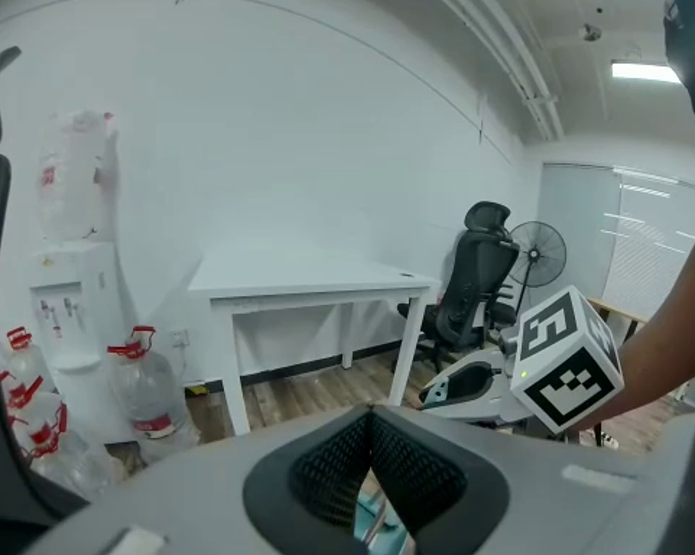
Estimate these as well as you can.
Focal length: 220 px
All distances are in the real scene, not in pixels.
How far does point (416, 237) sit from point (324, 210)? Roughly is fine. Approx. 74 cm.
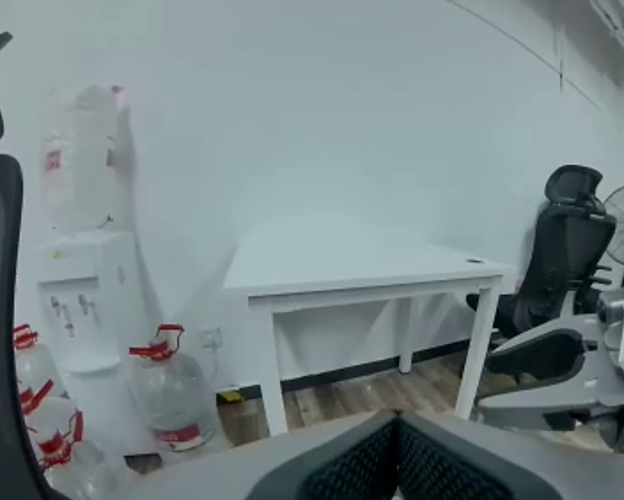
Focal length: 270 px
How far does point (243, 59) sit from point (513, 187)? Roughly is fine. Approx. 156 cm.
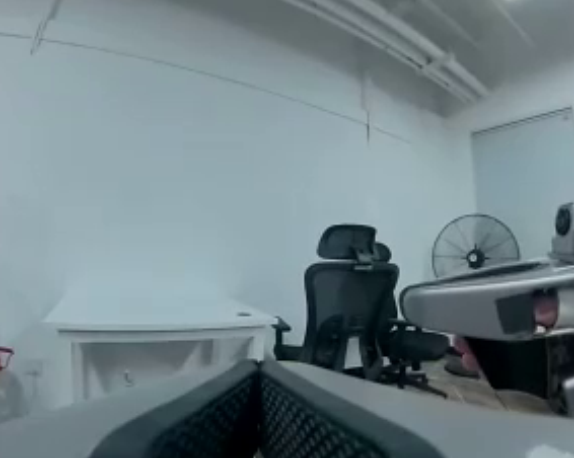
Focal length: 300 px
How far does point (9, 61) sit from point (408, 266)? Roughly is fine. Approx. 314 cm.
